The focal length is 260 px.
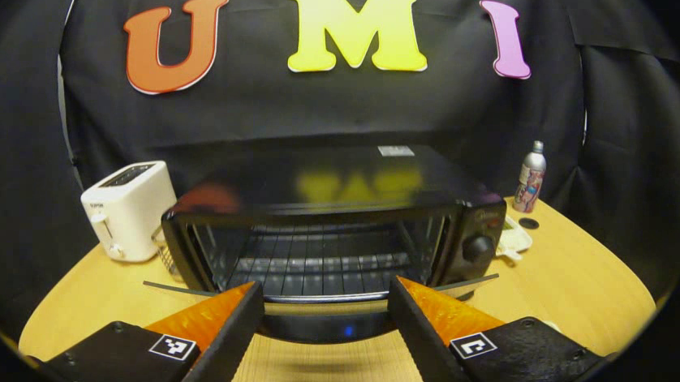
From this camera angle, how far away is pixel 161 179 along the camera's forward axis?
427mm

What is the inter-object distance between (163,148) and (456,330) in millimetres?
642

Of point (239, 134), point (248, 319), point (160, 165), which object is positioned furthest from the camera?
point (239, 134)

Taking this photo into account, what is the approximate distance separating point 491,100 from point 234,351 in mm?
729

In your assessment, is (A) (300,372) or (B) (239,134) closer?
(A) (300,372)

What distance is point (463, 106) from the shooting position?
553 millimetres

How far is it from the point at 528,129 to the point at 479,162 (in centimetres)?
22.0

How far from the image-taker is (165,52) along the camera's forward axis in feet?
1.361

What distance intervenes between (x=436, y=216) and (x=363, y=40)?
0.484 metres

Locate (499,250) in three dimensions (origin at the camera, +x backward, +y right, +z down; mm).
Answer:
(-357, 261, 113)

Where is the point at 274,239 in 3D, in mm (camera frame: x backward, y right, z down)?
(-370, -96, 83)

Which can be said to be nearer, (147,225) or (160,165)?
(147,225)

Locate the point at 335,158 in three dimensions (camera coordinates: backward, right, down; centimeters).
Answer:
(-31.7, -0.5, -4.5)

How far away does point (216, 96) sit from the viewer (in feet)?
1.565

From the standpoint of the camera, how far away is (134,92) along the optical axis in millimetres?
430

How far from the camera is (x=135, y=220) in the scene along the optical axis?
0.322m

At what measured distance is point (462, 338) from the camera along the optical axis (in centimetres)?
7.1

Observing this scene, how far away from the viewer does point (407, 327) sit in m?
0.107

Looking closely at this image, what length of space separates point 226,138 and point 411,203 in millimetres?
459

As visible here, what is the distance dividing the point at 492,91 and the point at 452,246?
1.843ft

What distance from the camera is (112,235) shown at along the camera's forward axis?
29.9cm

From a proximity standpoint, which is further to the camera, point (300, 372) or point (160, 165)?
point (160, 165)

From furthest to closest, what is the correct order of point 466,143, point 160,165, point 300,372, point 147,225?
point 466,143
point 160,165
point 147,225
point 300,372
